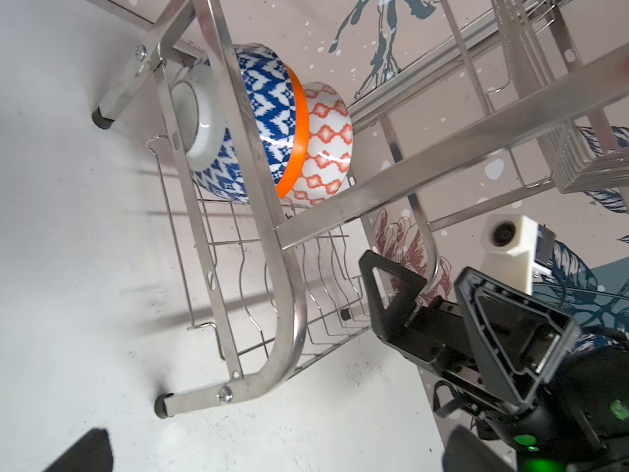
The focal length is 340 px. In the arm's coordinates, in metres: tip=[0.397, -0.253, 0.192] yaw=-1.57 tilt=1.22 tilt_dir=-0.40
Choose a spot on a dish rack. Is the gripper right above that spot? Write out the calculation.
Dish rack: pixel (265, 237)
Spot straight below the gripper: (38, 468)
Offset right in the image ~ 0.026 m
Offset up in the image ~ 0.091 m
Image right, in the arm's axes = (cos(yaw), sin(yaw)) = (cos(-1.57), sin(-1.57)) = (0.001, -1.000)
Image up, in the arm's axes = (-sin(yaw), cos(yaw)) = (1.000, 0.001)
Move = offset right * image right + offset up * image up = 0.026 * (0.001, -1.000) + 0.091 * (1.000, 0.001) = (0.091, -0.026) m
Target = tip + move = (0.397, -0.253) + (0.091, -0.026) = (0.488, -0.279) m
Distance to move = sqrt(0.091**2 + (-0.026)**2) = 0.095 m
Lined up (within 0.02 m)? 0.095 >= 0.02, so no
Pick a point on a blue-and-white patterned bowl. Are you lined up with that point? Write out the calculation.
Blue-and-white patterned bowl: pixel (218, 175)
Spot straight below the gripper: (38, 468)
Offset right in the image ~ 0.028 m
Offset up in the image ~ 0.166 m
Image right, in the arm's axes = (cos(yaw), sin(yaw)) = (cos(-1.57), sin(-1.57)) = (0.001, -1.000)
Image up, in the arm's axes = (-sin(yaw), cos(yaw)) = (1.000, 0.001)
Move = offset right * image right + offset up * image up = 0.028 * (0.001, -1.000) + 0.166 * (1.000, 0.001) = (0.166, -0.028) m
Target = tip + move = (0.397, -0.253) + (0.166, -0.028) = (0.563, -0.281) m
Distance to move = sqrt(0.166**2 + (-0.028)**2) = 0.168 m
Lined up (within 0.02 m)? 0.168 >= 0.02, so no
